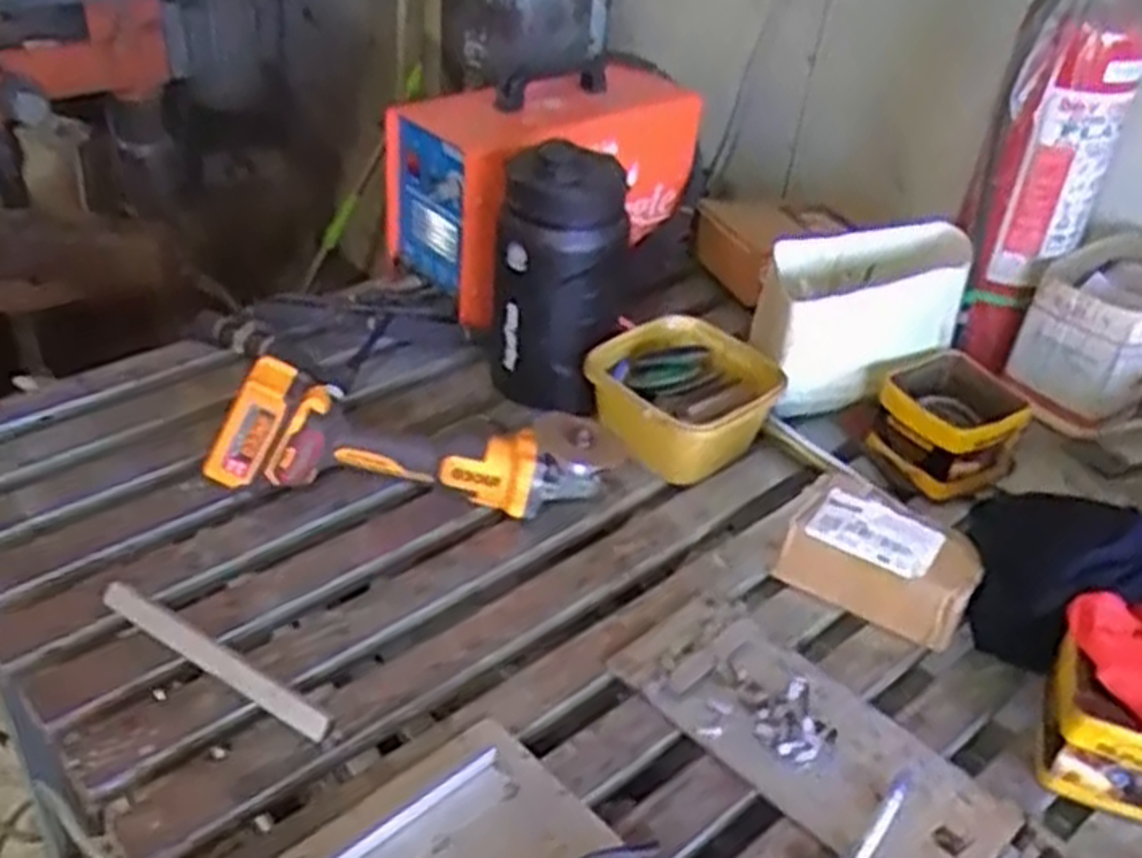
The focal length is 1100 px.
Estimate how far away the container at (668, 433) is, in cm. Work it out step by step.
Edges: (596, 346), (747, 449)
Actual size ≈ 19.3 cm
Size in pixels = √((747 - 596)² + (449 - 346)²) = 183 px
Depth = focal length × actual size / size in pixels = 1100 × 19.3 / 183 = 116.0 cm
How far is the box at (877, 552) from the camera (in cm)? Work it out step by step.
Edges: (792, 516), (968, 605)
Actual size ≈ 18.0 cm
Size in pixels = √((968 - 792)² + (605 - 516)²) = 197 px
Depth = focal length × actual size / size in pixels = 1100 × 18.0 / 197 = 100.5 cm
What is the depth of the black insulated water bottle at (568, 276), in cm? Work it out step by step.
Edges: (570, 141), (544, 409)
Actual size ≈ 28.2 cm
Size in pixels = √((570 - 544)² + (409 - 141)²) = 269 px
Depth = focal length × actual size / size in pixels = 1100 × 28.2 / 269 = 115.3 cm
